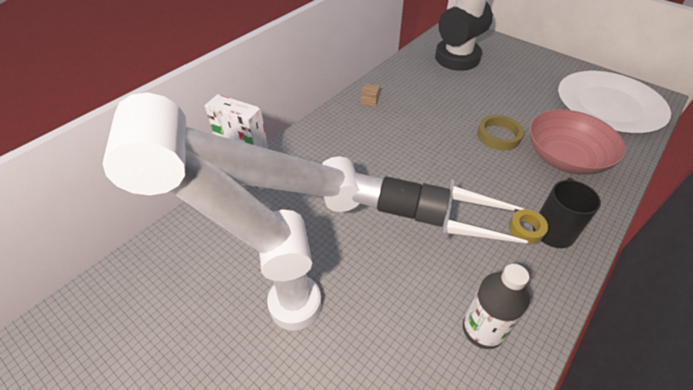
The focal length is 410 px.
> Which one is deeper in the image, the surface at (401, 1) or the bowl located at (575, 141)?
the surface at (401, 1)
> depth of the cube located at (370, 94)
0.999 m
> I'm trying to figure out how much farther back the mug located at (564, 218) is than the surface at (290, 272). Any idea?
0.165 m
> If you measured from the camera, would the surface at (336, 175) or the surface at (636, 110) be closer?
the surface at (336, 175)
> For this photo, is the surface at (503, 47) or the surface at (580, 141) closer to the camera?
the surface at (580, 141)
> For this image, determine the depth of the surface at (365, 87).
1.013 m
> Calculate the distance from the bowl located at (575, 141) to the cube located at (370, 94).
0.482 m
